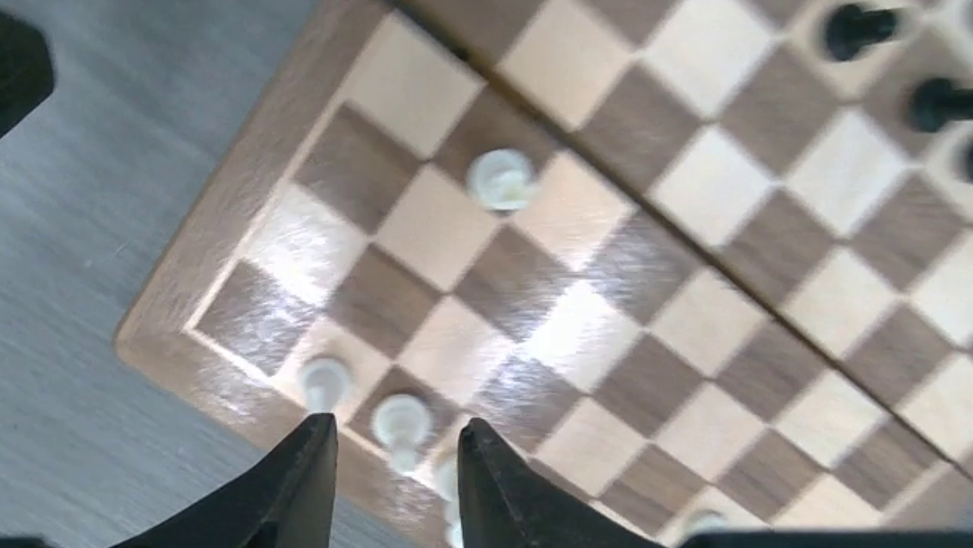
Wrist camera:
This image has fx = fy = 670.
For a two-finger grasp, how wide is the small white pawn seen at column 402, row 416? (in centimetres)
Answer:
2.0 cm
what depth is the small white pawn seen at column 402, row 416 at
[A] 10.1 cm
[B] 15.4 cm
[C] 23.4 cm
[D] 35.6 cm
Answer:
C
